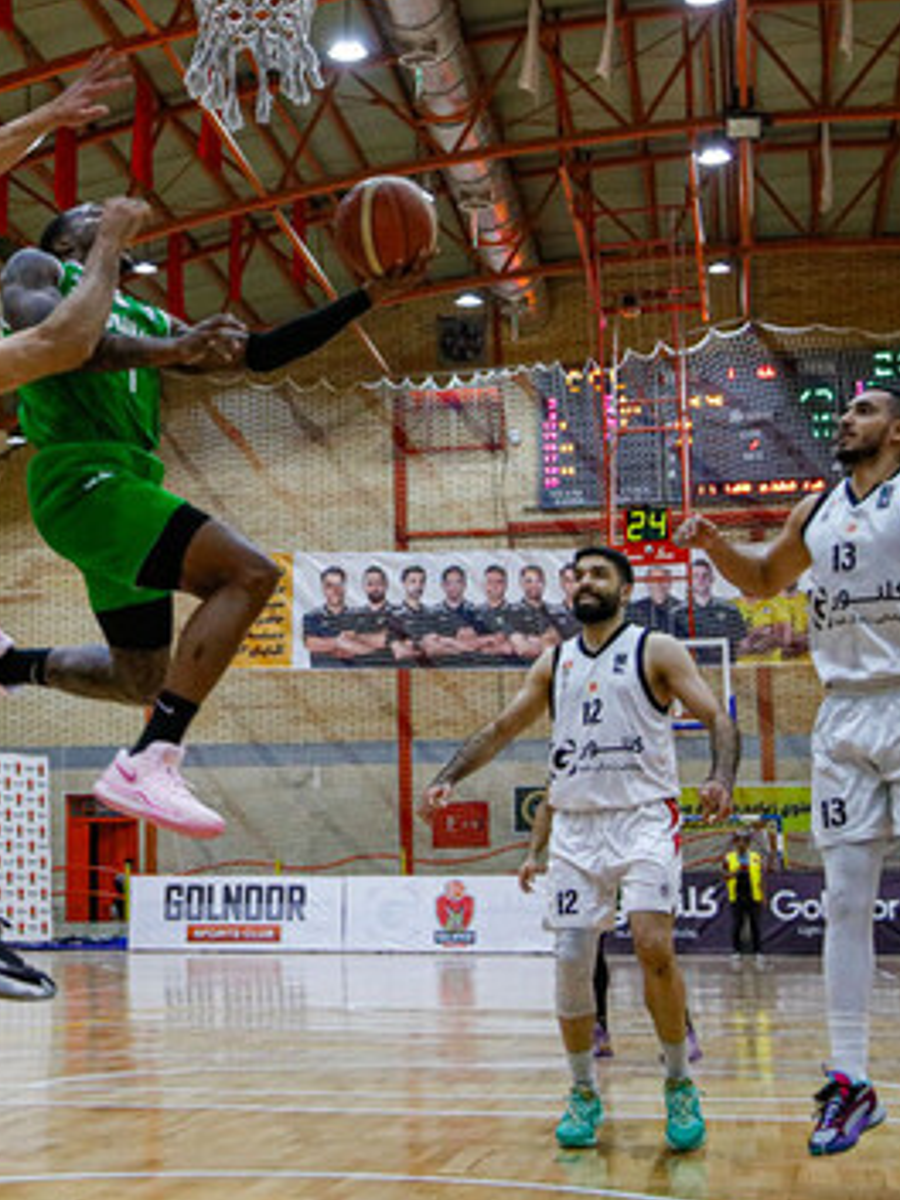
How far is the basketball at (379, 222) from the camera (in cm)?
545.3
